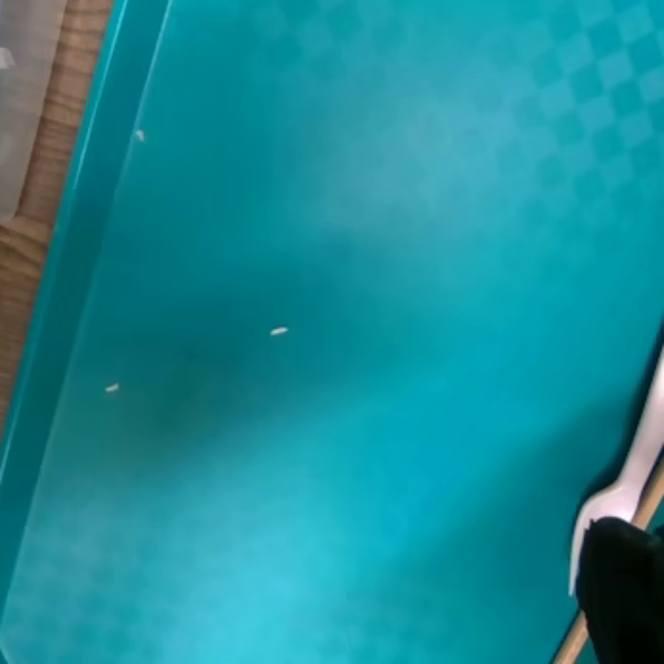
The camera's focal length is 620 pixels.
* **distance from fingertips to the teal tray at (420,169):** 18.9 cm
